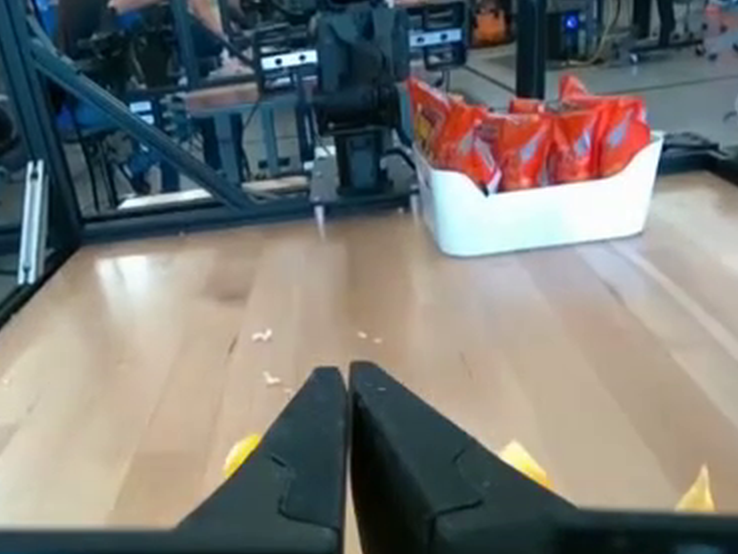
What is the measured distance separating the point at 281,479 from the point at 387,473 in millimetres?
16

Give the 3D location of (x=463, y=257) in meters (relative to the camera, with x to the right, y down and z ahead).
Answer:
(0.082, -0.018, 0.607)

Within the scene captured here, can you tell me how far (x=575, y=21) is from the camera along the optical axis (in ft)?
16.645

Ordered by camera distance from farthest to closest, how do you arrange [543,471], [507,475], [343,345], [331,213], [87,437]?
[331,213] > [343,345] > [87,437] > [543,471] > [507,475]

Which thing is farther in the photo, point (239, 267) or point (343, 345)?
point (239, 267)

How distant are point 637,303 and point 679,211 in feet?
0.680

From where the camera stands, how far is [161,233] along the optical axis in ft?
2.459

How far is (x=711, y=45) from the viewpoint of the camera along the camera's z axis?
5.245m

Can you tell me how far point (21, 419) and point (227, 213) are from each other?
383 millimetres

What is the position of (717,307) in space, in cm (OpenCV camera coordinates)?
(23.4, 2.1, 48.0)

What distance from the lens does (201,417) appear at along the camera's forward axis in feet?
1.329

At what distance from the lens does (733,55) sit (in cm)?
521.4

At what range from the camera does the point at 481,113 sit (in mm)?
581

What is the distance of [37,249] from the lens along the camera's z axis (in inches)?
25.99

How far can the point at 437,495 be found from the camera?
6.5 centimetres

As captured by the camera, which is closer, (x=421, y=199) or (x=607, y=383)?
(x=607, y=383)

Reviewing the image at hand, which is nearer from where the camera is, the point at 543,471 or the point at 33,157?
the point at 543,471

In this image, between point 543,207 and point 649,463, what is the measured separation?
0.958 ft

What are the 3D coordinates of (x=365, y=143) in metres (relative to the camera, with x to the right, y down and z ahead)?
(-0.007, -0.147, 0.732)

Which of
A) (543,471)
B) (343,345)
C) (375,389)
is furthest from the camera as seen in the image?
(343,345)

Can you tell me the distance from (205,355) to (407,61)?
30.2 cm

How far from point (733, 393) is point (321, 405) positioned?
14.49 inches

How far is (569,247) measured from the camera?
1.978 ft
